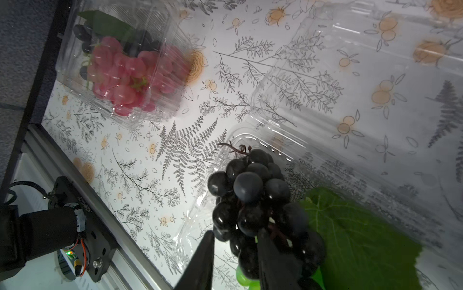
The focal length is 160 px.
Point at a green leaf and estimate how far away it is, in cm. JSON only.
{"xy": [106, 25], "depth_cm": 19.8}
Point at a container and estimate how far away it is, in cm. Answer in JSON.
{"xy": [123, 64], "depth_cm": 17.1}
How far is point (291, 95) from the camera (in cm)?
16.9
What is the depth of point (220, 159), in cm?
19.4
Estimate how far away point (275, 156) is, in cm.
17.0
